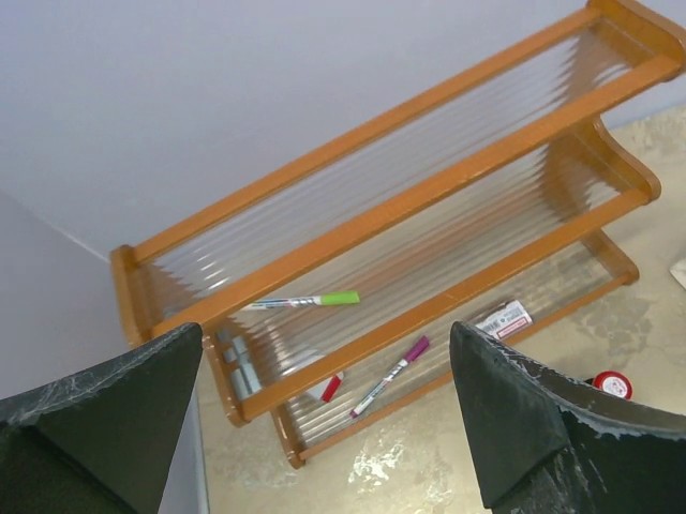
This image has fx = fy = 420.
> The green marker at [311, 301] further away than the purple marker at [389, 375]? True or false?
False.
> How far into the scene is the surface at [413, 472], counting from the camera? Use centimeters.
About 50.2cm.
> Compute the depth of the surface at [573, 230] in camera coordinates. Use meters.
About 0.427m.
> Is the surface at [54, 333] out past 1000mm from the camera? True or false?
False.
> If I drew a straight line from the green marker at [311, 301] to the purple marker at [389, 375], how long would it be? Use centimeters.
About 16.9cm.
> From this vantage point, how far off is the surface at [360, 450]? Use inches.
About 20.7in.
